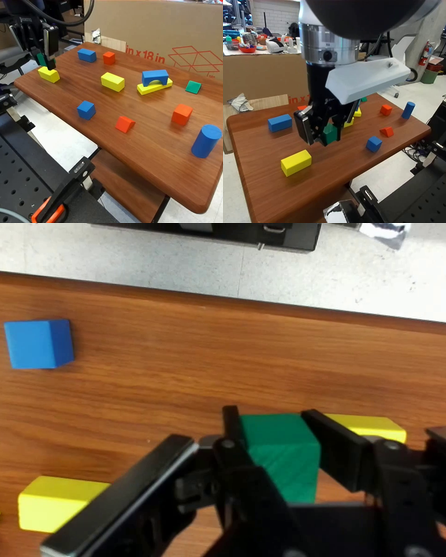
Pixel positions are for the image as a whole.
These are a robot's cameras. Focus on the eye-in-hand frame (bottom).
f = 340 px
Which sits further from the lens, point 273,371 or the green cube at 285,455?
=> point 273,371
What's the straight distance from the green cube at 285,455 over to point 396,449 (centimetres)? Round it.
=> 4 centimetres
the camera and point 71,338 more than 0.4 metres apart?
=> no
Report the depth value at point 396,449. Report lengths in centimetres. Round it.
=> 12 centimetres
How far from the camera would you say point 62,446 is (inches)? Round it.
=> 10 inches
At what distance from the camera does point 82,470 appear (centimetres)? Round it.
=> 27 centimetres
